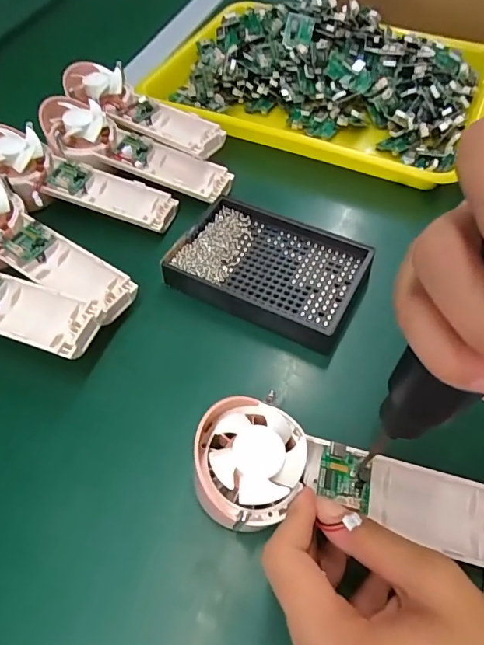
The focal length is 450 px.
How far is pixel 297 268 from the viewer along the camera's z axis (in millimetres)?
341

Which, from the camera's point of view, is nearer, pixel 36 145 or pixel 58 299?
pixel 58 299

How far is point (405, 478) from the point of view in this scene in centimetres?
25.0

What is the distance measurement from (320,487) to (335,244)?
0.615 ft

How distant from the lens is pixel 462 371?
145mm

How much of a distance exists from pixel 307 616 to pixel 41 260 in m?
0.29

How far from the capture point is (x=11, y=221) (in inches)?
13.74

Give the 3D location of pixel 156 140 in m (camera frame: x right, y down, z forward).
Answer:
(-0.077, -0.165, 0.405)

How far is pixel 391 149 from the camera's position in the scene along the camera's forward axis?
1.396 feet

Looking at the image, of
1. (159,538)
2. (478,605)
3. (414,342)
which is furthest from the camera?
(159,538)

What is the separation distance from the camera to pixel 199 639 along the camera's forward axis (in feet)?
0.74

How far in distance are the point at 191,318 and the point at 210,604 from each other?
0.603 feet

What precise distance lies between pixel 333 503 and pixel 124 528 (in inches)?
5.55

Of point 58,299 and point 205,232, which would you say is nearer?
point 58,299

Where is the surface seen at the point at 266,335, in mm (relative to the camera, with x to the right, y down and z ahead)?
(18, 9, 324)

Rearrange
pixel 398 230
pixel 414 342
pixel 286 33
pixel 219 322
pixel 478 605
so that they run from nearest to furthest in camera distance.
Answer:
pixel 414 342 → pixel 478 605 → pixel 219 322 → pixel 398 230 → pixel 286 33

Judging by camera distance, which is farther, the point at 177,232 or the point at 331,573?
the point at 177,232

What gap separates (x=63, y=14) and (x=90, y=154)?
50.0cm

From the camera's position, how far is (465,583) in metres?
0.18

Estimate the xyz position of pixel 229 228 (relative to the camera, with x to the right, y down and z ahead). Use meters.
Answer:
(-0.010, -0.077, 0.362)

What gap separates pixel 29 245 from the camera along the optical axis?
33.6 cm

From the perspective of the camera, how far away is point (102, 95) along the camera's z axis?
1.389 feet
